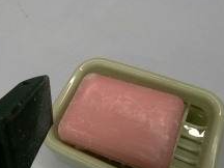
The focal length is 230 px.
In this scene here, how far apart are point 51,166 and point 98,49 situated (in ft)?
0.406

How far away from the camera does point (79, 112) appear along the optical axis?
15.5 cm

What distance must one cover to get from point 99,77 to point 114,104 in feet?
0.082

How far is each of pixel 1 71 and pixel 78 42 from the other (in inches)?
3.39

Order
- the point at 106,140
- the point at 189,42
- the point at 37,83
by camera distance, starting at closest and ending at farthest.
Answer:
1. the point at 37,83
2. the point at 106,140
3. the point at 189,42

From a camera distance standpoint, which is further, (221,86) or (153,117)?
(221,86)

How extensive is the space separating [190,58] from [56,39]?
0.147 metres

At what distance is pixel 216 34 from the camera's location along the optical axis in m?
0.234

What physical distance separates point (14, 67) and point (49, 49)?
0.133 ft

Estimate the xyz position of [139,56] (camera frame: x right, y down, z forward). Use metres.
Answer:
(0.028, -0.028, 0.231)

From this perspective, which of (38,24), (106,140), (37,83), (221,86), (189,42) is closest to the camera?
(37,83)

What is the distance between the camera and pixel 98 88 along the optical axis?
0.531ft

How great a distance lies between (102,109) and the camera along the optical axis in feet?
0.506

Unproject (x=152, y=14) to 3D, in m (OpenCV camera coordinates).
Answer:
(0.047, -0.082, 0.261)

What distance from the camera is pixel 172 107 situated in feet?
0.491

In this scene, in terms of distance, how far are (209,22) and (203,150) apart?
0.155 meters

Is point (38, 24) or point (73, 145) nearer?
point (73, 145)

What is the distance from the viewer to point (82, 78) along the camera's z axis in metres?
0.190

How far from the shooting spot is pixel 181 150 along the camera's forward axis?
0.160m

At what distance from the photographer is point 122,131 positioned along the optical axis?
0.146m

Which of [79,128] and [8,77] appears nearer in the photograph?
[79,128]

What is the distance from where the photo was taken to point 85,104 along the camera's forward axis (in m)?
0.157

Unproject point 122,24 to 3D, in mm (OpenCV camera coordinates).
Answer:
(13, -69, 257)
